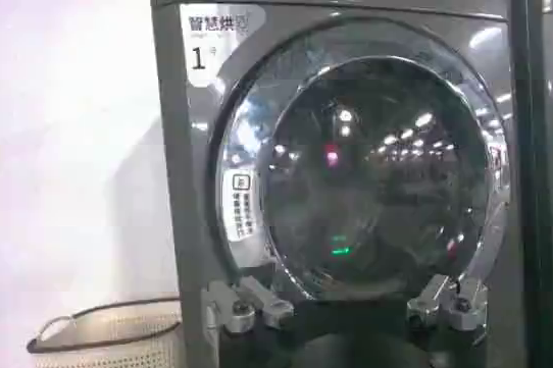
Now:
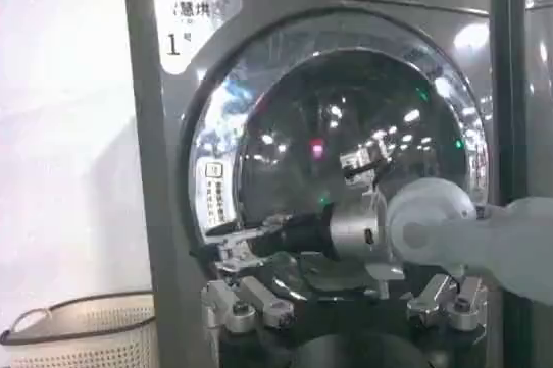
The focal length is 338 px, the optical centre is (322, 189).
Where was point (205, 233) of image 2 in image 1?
[233, 246]
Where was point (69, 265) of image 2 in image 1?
[91, 274]
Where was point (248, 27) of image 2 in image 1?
[271, 39]
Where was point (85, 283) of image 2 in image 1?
[106, 291]
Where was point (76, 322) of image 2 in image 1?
[99, 330]
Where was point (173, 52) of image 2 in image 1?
[199, 66]
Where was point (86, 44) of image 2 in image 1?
[103, 57]
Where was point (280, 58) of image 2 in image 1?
[302, 69]
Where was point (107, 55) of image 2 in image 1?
[123, 67]
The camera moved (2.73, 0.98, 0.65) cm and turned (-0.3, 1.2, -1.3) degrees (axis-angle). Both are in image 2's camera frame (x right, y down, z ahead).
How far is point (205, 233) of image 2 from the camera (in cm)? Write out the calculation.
Match in image 1: (233, 246)
Lens distortion: small
Without the rotation = (233, 246) rotated by (0.3, -1.2, 1.3) degrees = (224, 242)
Shift in x = 224 − 205 = 19 px
Pixels from centre = 224 − 322 = -98 px
Depth = (focal length × move right − pixels from centre × move ahead) / shift = (338 × 2.73 − (-98) × 0.65) / 19 = (922.74 − (-63.7)) / 19 = 986.44 / 19 = 51.9 cm
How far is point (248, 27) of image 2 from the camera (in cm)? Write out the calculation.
Match in image 1: (271, 39)
Lens distortion: small
Without the rotation = (271, 39) rotated by (0.3, -1.2, 1.3) degrees = (267, 35)
Shift in x = 267 − 248 = 19 px
Pixels from centre = 267 − 322 = -55 px
Depth = (focal length × move right − pixels from centre × move ahead) / shift = (338 × 2.73 − (-55) × 0.65) / 19 = (922.74 − (-35.75)) / 19 = 958.49 / 19 = 50.4 cm
